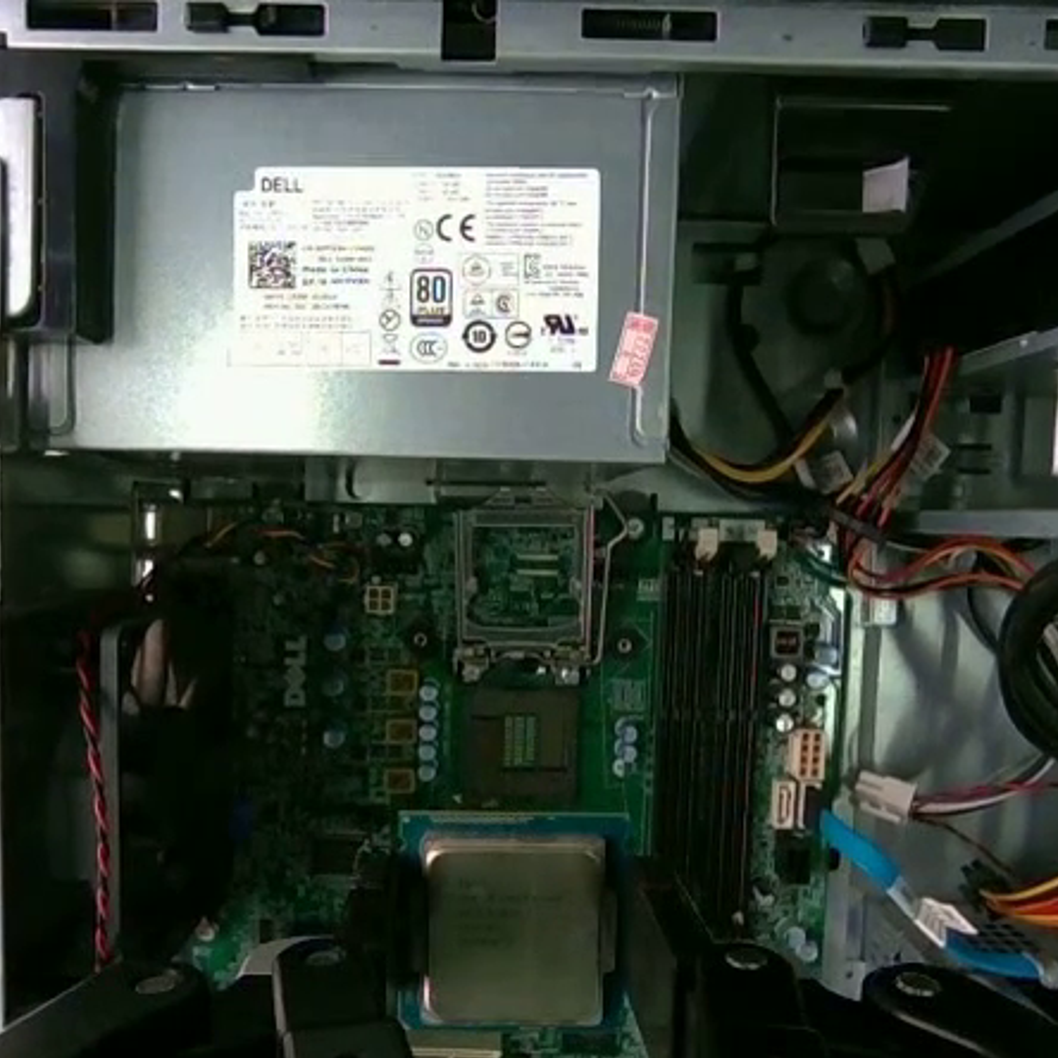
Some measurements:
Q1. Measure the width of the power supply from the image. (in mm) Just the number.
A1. 78

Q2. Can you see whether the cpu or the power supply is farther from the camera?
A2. power supply

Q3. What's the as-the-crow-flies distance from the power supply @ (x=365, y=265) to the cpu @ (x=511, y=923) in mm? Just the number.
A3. 136

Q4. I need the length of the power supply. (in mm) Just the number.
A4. 119

